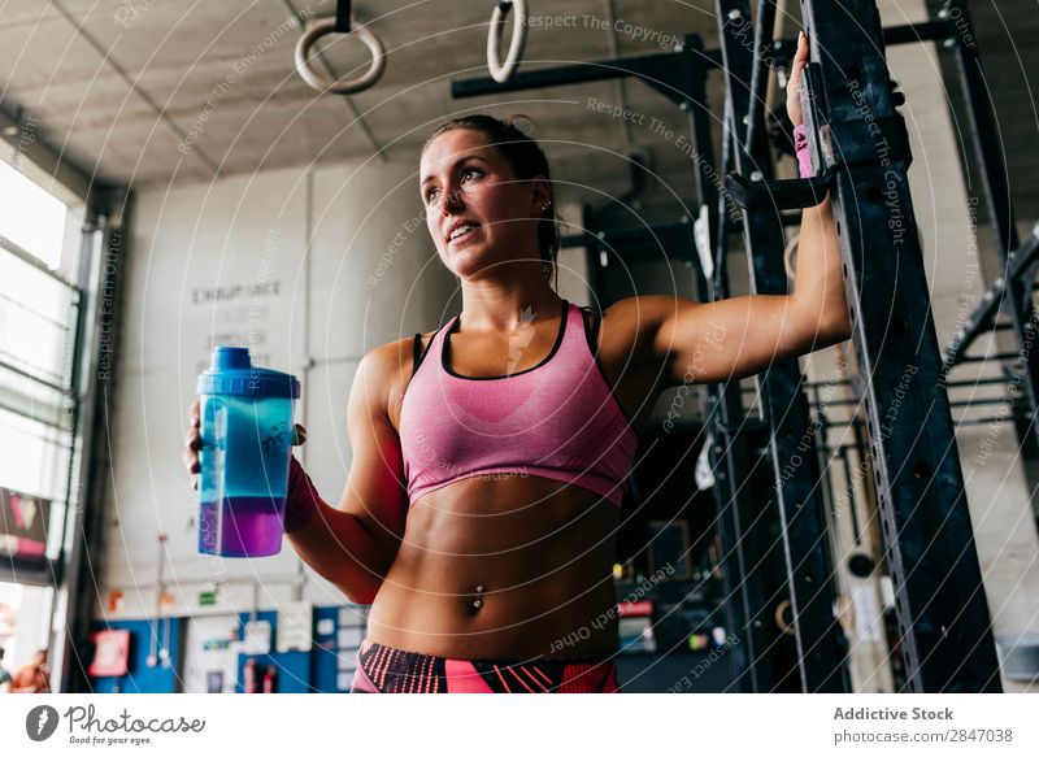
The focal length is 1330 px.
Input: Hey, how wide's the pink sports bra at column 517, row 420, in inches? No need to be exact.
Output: roughly 11 inches
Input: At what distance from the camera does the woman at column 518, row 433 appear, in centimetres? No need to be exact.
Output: roughly 163 centimetres
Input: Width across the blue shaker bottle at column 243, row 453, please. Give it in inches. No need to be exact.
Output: roughly 4 inches
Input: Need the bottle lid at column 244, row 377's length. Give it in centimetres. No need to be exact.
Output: roughly 11 centimetres
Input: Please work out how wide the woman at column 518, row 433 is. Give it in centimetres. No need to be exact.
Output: roughly 36 centimetres
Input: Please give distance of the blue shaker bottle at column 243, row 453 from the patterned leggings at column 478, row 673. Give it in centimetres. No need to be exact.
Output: roughly 38 centimetres
